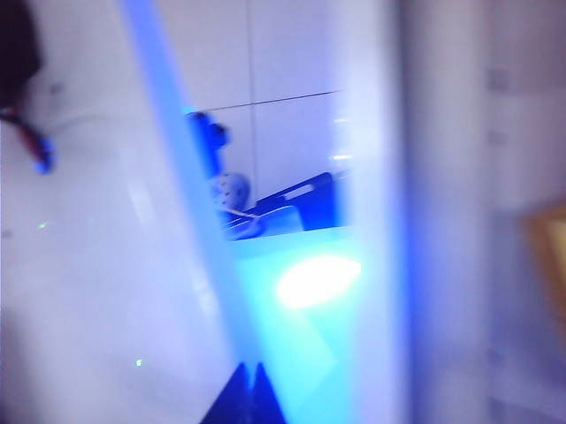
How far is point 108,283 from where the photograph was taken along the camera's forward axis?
20.4 centimetres

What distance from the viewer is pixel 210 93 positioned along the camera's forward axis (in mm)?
1185

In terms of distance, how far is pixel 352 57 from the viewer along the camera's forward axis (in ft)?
0.48

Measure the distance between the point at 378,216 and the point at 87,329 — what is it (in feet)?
0.56

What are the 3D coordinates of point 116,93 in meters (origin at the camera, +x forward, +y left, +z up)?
(0.184, 0.078, 0.054)

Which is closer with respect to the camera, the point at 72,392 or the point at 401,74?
the point at 401,74

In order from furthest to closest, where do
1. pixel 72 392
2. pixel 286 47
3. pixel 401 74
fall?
pixel 286 47, pixel 72 392, pixel 401 74

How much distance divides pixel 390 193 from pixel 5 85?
18.3 centimetres

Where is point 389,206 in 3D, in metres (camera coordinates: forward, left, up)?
(0.146, -0.037, 0.002)

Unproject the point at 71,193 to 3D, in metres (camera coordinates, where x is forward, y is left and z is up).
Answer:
(0.214, 0.115, 0.009)

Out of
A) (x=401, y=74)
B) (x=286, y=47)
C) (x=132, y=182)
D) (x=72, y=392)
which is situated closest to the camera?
(x=401, y=74)

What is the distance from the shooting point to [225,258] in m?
0.18

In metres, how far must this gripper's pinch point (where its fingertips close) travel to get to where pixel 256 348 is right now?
0.08

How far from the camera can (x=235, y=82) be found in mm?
1129

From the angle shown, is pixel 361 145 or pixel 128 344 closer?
pixel 361 145

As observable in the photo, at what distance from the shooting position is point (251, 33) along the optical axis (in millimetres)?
1088

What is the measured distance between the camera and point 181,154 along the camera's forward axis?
6.90 inches

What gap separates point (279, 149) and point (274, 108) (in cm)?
11.1

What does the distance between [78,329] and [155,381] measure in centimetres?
6.7

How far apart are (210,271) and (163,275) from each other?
0.03 meters

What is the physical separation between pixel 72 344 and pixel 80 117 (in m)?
0.13

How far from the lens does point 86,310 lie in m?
0.22

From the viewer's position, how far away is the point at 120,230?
19.3cm

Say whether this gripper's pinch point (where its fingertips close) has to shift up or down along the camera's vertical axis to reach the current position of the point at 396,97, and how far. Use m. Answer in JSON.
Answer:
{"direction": "up", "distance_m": 0.078}

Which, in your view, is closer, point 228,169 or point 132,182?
point 132,182

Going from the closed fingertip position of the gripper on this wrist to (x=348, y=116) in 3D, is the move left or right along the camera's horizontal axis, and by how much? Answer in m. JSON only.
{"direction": "right", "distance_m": 0.032}

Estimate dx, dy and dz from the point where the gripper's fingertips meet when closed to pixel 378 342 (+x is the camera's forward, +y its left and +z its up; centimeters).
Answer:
(5.7, -4.3, -1.3)
